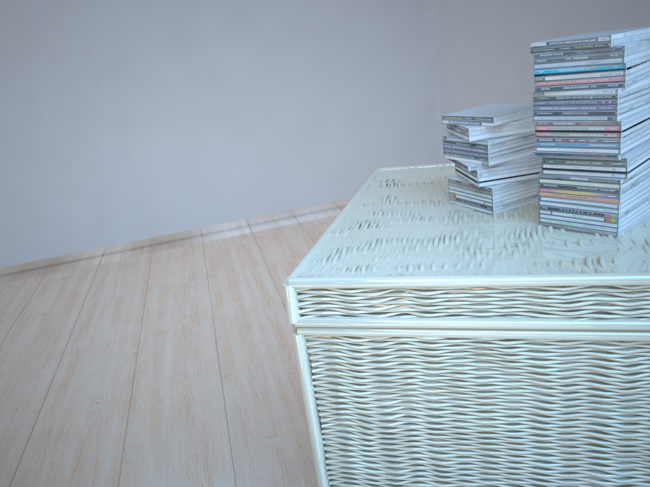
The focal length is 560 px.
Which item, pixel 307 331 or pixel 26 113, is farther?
pixel 26 113

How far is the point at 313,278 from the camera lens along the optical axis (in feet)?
2.80

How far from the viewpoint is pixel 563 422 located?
82 cm

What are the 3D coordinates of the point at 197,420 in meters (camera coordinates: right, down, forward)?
(-0.32, 0.45, 1.42)

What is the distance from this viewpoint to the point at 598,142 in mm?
822

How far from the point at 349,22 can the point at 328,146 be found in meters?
0.62

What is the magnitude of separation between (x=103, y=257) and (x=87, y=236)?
13cm

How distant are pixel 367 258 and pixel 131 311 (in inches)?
58.2

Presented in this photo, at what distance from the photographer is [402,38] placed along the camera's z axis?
2.90 meters

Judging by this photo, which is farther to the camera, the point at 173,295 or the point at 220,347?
the point at 173,295

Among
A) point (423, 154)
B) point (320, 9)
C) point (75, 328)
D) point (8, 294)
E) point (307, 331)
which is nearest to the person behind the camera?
point (307, 331)

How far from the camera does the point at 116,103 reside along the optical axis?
2.66 metres

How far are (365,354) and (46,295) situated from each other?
199 cm

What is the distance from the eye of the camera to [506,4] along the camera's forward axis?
89.0 inches

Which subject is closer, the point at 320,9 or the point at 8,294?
the point at 8,294

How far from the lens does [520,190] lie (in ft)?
3.42

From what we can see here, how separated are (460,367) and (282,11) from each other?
2.33 meters

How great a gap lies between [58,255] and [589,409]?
2.63 metres

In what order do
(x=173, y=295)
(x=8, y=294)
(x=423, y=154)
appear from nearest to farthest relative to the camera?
(x=173, y=295), (x=8, y=294), (x=423, y=154)

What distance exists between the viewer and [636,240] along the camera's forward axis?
824mm

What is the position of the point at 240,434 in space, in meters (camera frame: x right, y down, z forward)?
(-0.20, 0.45, 1.34)

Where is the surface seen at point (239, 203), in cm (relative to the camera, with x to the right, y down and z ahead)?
(-45, -21, 294)

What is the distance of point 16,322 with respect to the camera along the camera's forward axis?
2182 mm
